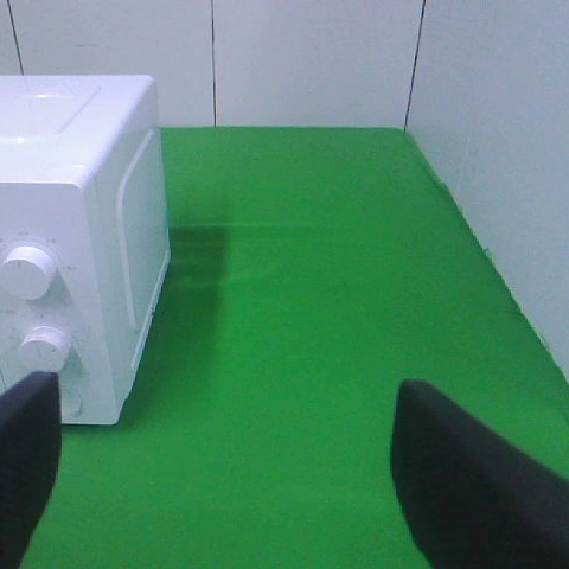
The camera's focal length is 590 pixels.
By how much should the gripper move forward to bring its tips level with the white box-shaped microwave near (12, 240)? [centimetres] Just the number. 31.1
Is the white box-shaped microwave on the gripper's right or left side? left
